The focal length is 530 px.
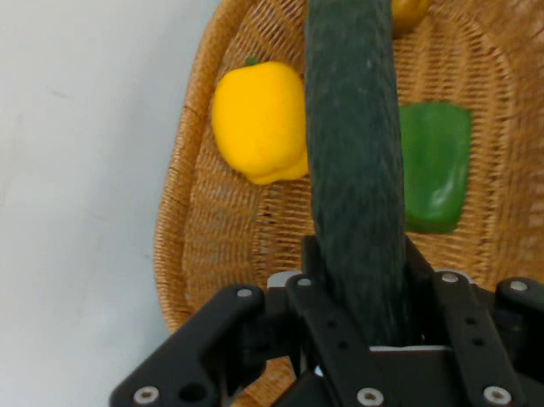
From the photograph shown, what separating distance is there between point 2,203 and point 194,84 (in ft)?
0.748

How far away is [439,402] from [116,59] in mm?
458

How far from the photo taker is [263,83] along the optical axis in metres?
0.358

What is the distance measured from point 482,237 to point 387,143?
22.2cm

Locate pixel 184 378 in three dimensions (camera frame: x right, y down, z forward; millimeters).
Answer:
(-18, 35, 107)

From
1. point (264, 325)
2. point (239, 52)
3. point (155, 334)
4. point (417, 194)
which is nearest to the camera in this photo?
point (264, 325)

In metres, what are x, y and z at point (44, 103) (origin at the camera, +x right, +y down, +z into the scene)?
(-0.208, -0.091, 0.488)

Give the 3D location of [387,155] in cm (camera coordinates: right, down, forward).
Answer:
(3.4, -1.4, 15.7)

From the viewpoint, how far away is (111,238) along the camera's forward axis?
46.1 cm

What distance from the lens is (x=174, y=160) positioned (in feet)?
1.197

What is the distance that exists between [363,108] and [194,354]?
0.280 ft

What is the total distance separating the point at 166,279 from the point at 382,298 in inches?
8.89

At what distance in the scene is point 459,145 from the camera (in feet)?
1.019

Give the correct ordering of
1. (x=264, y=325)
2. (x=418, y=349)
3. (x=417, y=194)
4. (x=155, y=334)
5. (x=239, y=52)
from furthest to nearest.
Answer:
(x=155, y=334) → (x=239, y=52) → (x=417, y=194) → (x=264, y=325) → (x=418, y=349)

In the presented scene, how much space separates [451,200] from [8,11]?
0.421 m

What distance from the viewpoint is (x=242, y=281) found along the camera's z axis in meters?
0.399

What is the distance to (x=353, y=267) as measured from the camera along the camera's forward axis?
0.152 m

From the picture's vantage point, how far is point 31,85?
0.489 m

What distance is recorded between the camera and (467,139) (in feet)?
1.023

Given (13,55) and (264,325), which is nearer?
(264,325)

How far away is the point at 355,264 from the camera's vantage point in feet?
0.500

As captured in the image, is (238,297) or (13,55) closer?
(238,297)

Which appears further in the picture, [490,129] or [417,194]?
[490,129]
